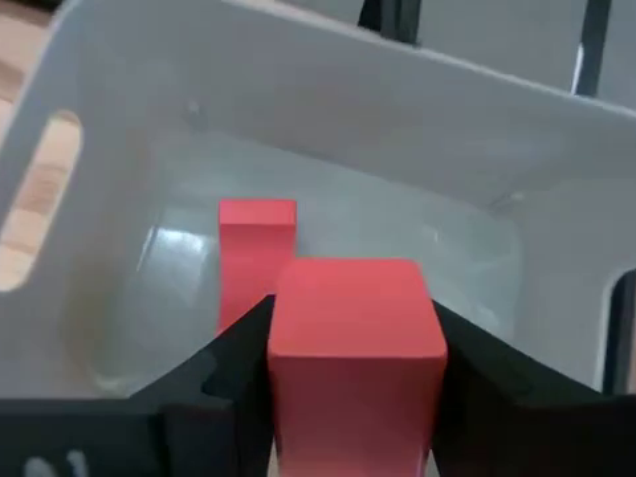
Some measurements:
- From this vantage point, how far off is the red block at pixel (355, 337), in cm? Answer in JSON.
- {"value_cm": 7.6}
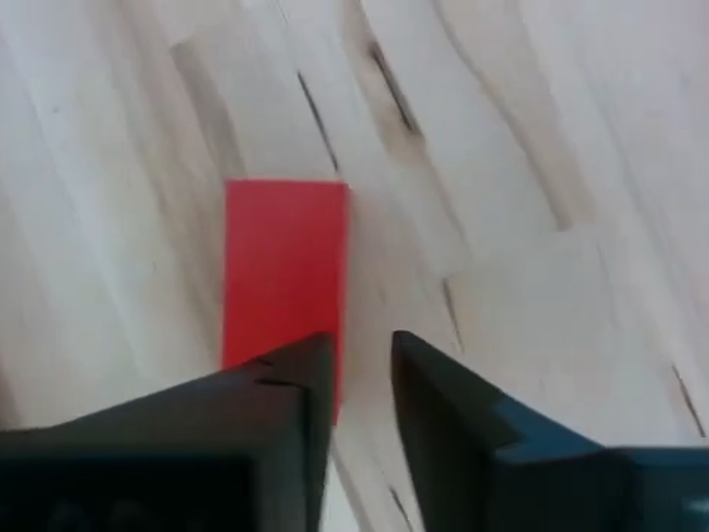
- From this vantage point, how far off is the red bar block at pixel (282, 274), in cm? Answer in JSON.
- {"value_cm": 10.2}
